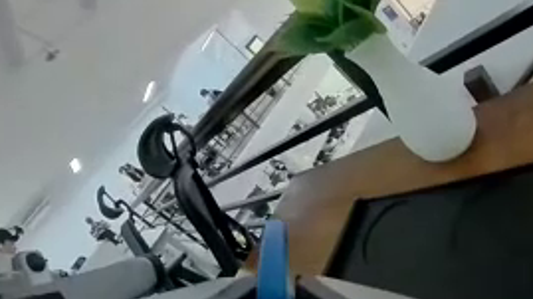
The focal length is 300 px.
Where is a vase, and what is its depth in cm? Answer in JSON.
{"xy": [428, 109], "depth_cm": 35.1}
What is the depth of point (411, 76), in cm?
34.7
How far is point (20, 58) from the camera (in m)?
3.348
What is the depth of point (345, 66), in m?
0.565
